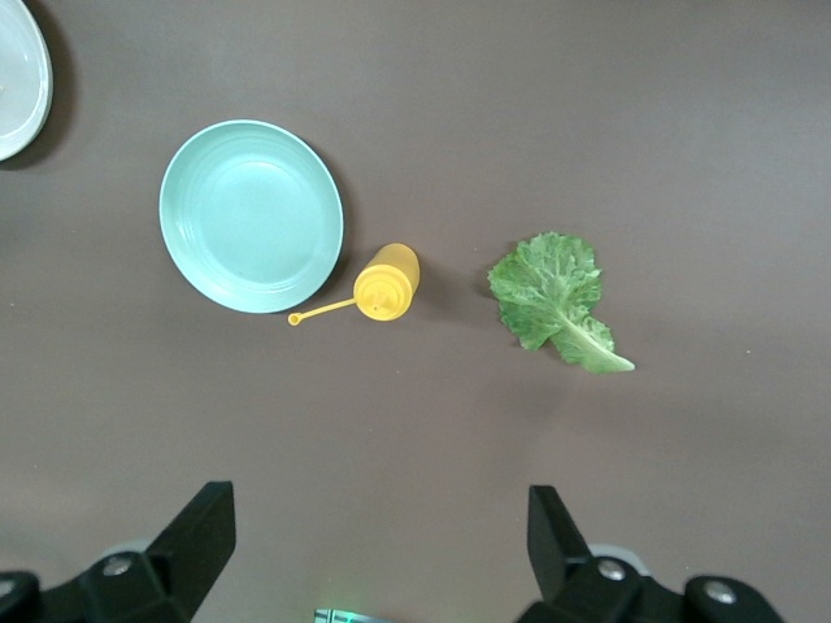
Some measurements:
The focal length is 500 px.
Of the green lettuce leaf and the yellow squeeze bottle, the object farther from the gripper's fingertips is the green lettuce leaf.
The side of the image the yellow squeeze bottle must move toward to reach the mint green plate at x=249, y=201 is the left.
